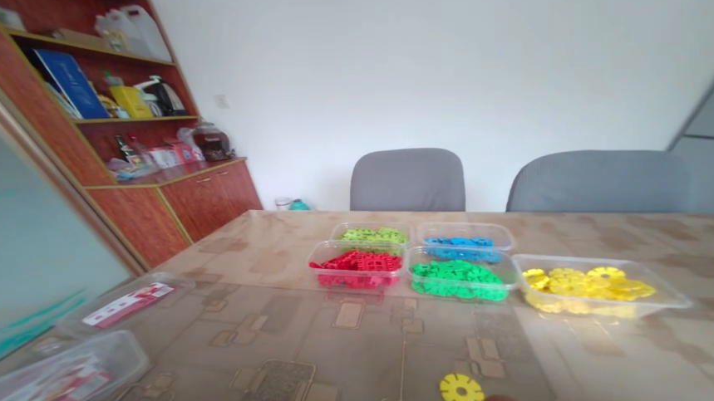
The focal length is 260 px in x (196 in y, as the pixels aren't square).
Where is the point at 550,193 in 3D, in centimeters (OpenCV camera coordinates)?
(50.8, -2.0, 70.4)

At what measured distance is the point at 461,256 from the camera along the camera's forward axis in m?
0.458

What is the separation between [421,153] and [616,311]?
2.558 ft

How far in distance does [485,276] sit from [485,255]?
0.310ft

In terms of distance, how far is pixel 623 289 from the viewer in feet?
1.063

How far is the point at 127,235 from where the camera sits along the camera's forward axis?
4.734 feet

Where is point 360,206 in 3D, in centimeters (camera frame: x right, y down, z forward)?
(1.2, 3.6, 103.6)

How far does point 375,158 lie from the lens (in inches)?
38.55

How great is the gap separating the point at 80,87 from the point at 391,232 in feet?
5.057

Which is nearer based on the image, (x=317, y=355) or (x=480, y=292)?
(x=317, y=355)

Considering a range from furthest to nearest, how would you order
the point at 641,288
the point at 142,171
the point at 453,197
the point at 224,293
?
the point at 142,171, the point at 453,197, the point at 224,293, the point at 641,288

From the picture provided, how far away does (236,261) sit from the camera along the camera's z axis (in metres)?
0.521

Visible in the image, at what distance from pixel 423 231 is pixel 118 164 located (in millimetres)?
1632

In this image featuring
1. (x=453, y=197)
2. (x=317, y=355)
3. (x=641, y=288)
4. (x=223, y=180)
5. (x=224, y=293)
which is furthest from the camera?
(x=223, y=180)

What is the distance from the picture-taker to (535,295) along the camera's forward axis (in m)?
0.333

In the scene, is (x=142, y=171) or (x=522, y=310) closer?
(x=522, y=310)

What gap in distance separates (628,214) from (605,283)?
17.29 inches

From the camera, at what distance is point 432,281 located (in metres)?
0.375

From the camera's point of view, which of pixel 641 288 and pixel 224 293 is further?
pixel 224 293

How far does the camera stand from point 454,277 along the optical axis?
38.0 centimetres

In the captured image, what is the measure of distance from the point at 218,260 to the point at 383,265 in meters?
0.361

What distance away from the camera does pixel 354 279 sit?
0.386m

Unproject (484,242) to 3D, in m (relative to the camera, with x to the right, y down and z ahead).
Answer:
(0.245, 0.109, 0.493)
